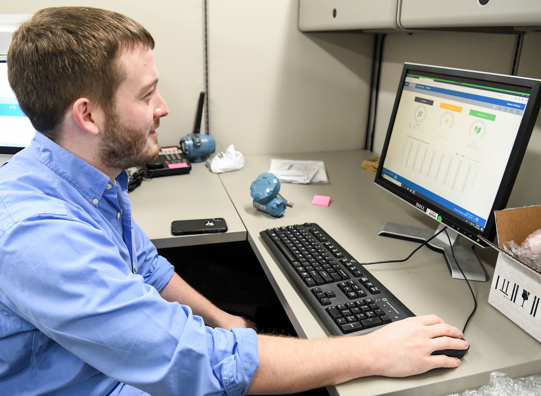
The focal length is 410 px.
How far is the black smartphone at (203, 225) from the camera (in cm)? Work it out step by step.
Edges: (171, 228), (226, 225)
True size across the view: about 14.9 cm
Size in the image = sqrt((226 - 171)^2 + (228 - 225)^2) = 55 px
Distance from the camera = focal length * true size / size in the image = 410 * 14.9 / 55 = 111.1 cm
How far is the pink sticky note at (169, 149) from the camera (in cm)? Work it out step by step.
Edges: (161, 149), (177, 148)
True size across the view: about 6.9 cm
Size in the image = sqrt((177 - 161)^2 + (149 - 148)^2) = 16 px
Distance from the camera = focal length * true size / size in the image = 410 * 6.9 / 16 = 176.8 cm
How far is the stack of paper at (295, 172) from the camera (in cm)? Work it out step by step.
Edges: (269, 170), (326, 173)
True size across the view: about 22.2 cm
Size in the image = sqrt((326 - 269)^2 + (173 - 170)^2) = 57 px
Distance from the camera = focal length * true size / size in the image = 410 * 22.2 / 57 = 159.7 cm
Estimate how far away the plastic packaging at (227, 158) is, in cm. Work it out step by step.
Edges: (211, 171), (241, 153)
True size across the view: about 14.2 cm
Size in the image = sqrt((241 - 211)^2 + (171 - 153)^2) = 35 px
Distance from the camera = focal length * true size / size in the image = 410 * 14.2 / 35 = 166.3 cm
